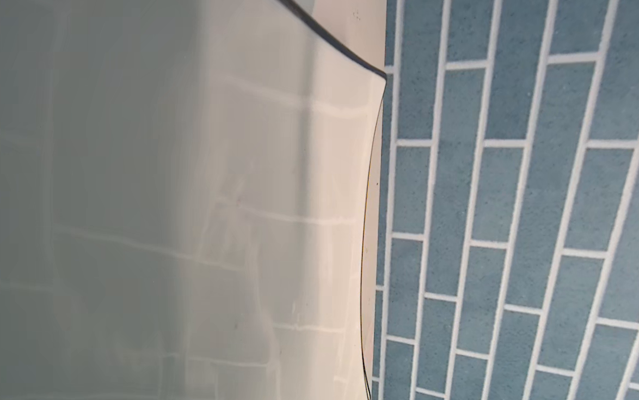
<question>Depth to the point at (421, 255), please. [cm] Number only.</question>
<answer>40.2</answer>
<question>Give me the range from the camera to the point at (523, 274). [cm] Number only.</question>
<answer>36.7</answer>
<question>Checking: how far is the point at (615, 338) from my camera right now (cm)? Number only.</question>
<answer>34.5</answer>
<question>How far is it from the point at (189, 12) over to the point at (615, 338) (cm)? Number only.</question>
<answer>44.0</answer>
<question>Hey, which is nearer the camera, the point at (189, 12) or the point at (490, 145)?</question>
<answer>point at (189, 12)</answer>
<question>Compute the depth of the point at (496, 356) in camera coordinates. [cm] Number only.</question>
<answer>39.0</answer>
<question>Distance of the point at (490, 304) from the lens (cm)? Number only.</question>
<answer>38.4</answer>
